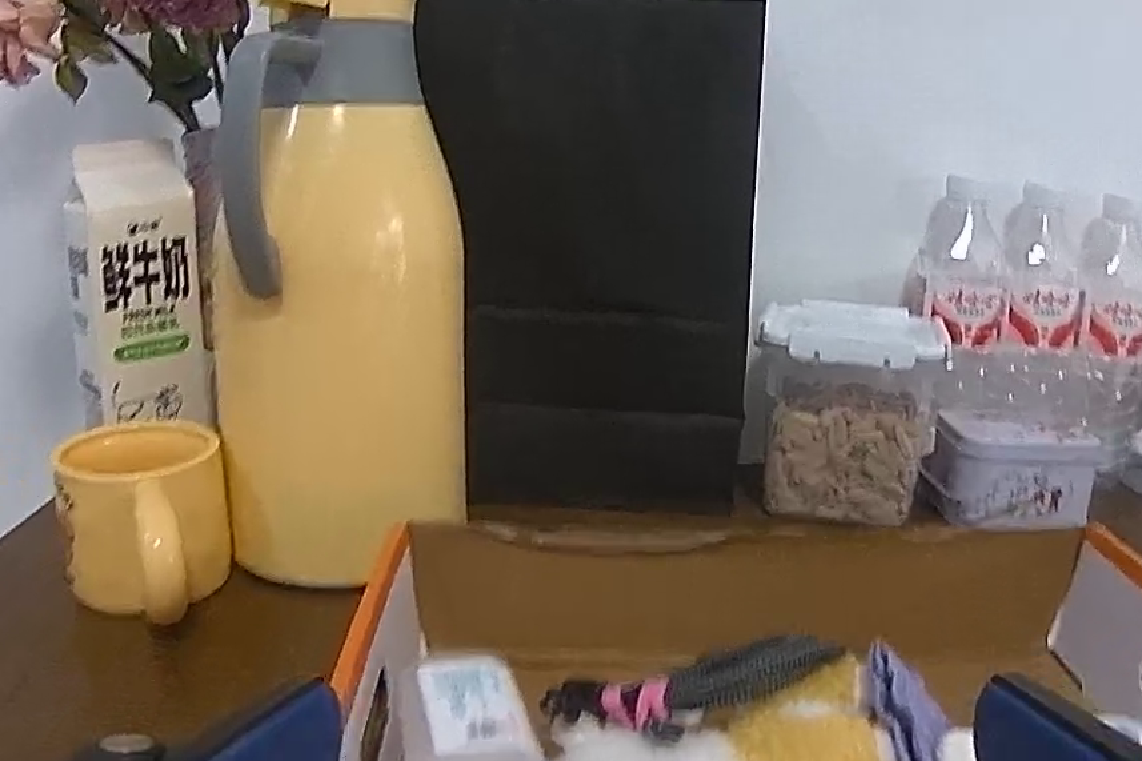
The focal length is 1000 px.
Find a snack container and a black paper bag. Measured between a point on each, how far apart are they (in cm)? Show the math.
Snack container: pixel (848, 373), depth ~ 60.9 cm
Black paper bag: pixel (596, 121), depth ~ 58.5 cm
Gap across the image ~ 21.8 cm
Depth gap = 60.9 - 58.5 = 2.4 cm
Distance = sqrt(gap across the image**2 + depth gap**2) = sqrt(21.8**2 + 2.4**2) = 21.9 cm
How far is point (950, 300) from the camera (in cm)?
68.5
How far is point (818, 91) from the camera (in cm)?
68.1
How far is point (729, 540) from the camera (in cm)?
43.7
